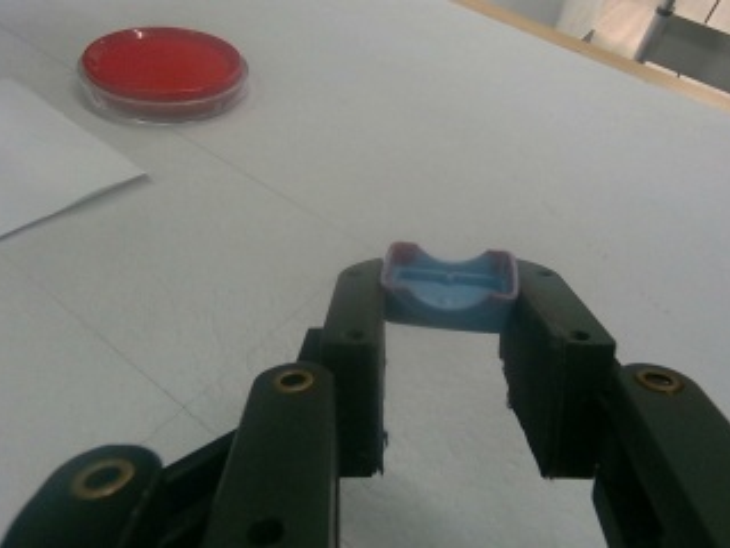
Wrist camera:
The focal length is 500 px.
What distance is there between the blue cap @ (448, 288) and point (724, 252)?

8.7 inches

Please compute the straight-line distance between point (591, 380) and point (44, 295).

6.7 inches

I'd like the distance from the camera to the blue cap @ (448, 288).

3.3 inches

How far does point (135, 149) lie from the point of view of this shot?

9.0 inches

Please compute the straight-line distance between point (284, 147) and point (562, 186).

5.6 inches

